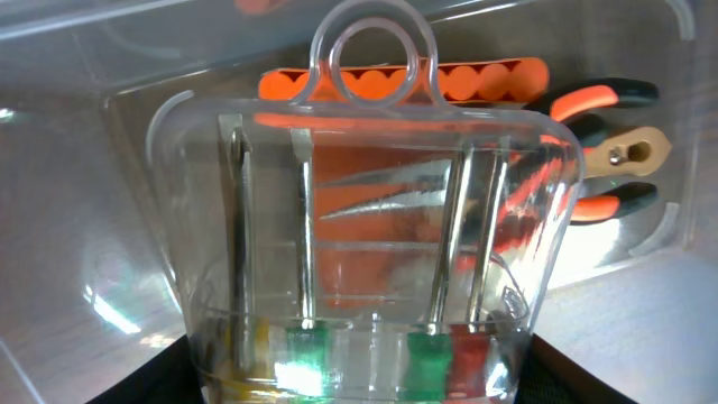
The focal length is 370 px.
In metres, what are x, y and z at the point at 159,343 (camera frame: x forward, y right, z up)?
(0.195, -0.108, -0.076)

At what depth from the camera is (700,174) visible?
211 mm

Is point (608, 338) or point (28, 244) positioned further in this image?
point (608, 338)

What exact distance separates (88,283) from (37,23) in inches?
4.65

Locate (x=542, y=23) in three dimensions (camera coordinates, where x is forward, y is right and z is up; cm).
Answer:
(17.3, 8.7, 8.7)

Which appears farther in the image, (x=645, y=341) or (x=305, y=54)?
(x=645, y=341)

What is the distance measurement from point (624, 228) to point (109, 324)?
294 millimetres

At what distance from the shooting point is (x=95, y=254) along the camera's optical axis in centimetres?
17.7

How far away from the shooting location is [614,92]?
0.528ft

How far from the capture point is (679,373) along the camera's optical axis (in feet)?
0.85

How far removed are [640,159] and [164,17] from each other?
23.3 cm

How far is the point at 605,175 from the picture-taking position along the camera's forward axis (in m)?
0.19

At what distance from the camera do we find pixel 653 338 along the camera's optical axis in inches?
9.65

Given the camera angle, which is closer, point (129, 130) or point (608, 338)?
point (129, 130)

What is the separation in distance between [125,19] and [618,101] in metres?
0.22

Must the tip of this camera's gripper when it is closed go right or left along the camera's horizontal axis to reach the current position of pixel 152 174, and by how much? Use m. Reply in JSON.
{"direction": "left", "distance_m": 0.096}

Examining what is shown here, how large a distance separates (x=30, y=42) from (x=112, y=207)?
0.07 meters

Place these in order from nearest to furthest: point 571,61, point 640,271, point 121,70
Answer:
point 121,70, point 571,61, point 640,271

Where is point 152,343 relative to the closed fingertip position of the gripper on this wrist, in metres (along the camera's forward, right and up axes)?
(0.099, -0.111, -0.042)

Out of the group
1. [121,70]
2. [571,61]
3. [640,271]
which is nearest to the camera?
[121,70]

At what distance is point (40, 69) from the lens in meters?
0.15

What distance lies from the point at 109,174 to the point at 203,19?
0.08 meters

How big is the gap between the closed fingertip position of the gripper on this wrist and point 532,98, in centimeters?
12.6

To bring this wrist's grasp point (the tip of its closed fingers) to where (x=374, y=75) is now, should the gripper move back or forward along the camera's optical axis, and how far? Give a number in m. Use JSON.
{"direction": "forward", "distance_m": 0.047}

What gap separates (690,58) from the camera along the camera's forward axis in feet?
0.62

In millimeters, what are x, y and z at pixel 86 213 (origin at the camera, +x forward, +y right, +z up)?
(170, -129, -5)

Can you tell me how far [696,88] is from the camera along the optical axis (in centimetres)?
19.4
